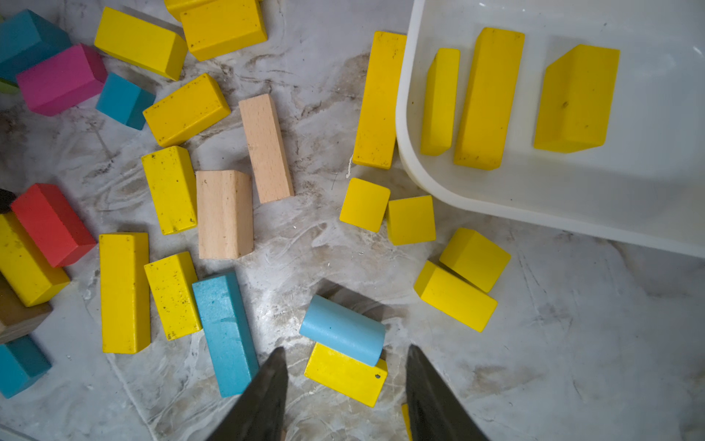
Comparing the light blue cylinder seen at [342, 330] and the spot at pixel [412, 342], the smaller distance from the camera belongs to the light blue cylinder seen at [342, 330].
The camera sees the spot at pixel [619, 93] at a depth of 18.5 centimetres.
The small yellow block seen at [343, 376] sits 19.1 centimetres from the camera.
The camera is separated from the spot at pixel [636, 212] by 18.8 centimetres.
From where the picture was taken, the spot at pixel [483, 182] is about 19.3 centimetres away.
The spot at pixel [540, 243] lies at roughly 19.5 centimetres from the camera.
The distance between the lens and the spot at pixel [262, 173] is 18.8 centimetres.
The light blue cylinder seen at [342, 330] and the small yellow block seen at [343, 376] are 4.2 centimetres apart.
